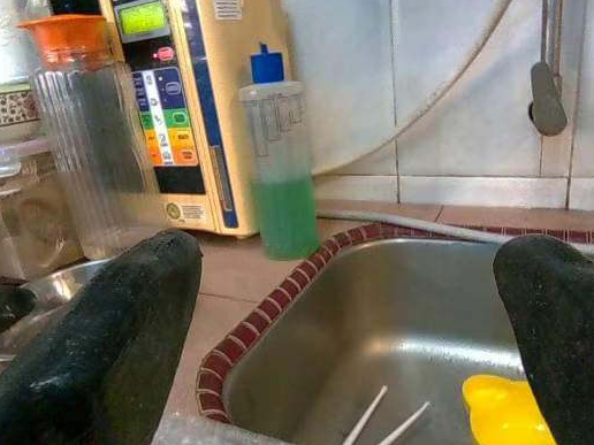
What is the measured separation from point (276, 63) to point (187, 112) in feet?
0.348

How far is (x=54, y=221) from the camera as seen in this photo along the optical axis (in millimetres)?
479

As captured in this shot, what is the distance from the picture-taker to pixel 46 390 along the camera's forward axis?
5.5 centimetres

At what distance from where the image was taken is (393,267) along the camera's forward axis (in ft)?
1.681

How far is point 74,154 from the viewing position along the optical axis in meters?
0.464

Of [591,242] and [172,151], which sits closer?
[591,242]

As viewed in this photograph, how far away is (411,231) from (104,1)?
402 millimetres

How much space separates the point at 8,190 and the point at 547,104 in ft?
1.705

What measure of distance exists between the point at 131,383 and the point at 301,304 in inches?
14.41

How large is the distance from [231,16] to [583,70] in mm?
355

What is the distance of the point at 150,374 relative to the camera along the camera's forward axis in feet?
0.243

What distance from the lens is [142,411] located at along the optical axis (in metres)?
0.072

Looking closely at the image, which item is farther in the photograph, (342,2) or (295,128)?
(342,2)

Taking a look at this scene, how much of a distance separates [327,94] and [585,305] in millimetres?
545

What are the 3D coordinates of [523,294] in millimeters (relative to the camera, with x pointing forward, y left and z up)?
(89, -44, -14)

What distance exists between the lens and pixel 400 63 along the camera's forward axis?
0.534m

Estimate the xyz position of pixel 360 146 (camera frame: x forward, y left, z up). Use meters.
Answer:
(0.589, -0.081, 0.097)

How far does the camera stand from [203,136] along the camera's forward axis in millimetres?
467

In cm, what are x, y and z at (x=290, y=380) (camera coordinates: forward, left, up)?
(40.6, 0.6, -13.9)

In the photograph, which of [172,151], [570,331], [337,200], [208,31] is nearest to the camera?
[570,331]

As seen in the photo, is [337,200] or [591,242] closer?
[591,242]

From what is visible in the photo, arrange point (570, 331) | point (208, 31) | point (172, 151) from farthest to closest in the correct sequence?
point (172, 151) > point (208, 31) > point (570, 331)

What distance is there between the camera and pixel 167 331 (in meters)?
0.082
